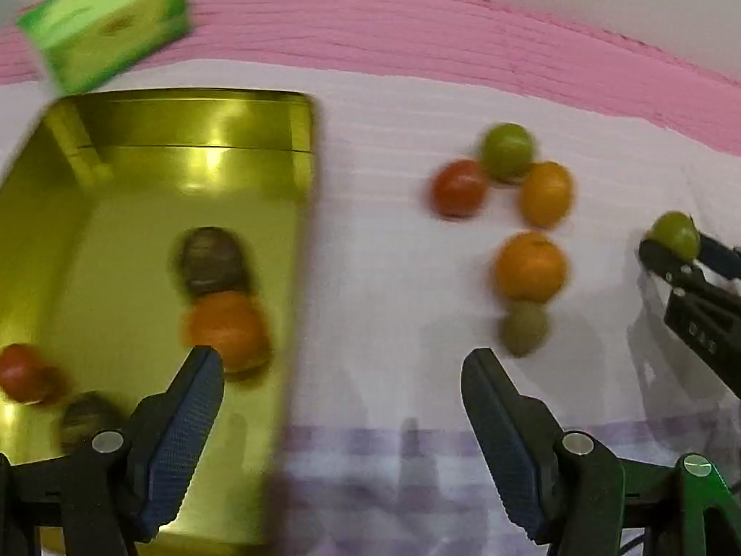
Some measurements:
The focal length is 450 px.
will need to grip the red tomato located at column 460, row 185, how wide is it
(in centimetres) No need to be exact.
Roughly 3 cm

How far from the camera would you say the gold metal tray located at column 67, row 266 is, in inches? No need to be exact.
Roughly 9 in

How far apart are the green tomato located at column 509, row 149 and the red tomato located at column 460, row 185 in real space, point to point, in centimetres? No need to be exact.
Roughly 4 cm

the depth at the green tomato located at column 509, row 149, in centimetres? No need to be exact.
Roughly 25 cm

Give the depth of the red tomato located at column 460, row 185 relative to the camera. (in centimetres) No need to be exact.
Roughly 23 cm

